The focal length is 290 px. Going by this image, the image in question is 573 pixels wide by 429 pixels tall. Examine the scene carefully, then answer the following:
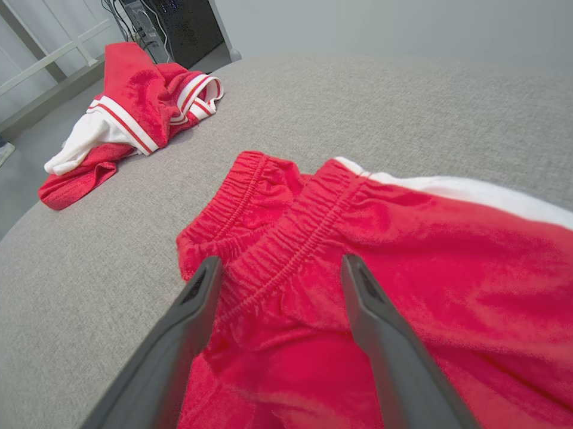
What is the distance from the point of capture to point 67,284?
218 mm

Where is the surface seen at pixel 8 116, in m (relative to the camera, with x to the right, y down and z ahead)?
(-1.781, -0.633, 1.820)

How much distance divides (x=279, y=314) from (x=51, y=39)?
2581 millimetres

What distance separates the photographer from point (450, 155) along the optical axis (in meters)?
0.180

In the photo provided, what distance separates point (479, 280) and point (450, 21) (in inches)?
20.75

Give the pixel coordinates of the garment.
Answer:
(434, 250)

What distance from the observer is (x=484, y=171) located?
16.4 centimetres

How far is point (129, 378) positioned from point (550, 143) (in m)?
0.223

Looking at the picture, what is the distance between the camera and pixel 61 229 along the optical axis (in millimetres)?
275

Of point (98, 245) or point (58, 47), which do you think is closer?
point (98, 245)

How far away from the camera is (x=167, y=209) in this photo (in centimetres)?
23.1

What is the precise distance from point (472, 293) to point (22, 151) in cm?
215.2

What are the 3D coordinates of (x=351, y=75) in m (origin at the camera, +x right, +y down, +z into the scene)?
(0.063, -0.134, 0.298)

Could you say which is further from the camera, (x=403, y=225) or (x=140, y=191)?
(x=140, y=191)

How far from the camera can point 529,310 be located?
0.353ft

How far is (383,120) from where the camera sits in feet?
0.734

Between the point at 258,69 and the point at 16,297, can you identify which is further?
the point at 258,69

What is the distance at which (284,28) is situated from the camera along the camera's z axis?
2.325 feet
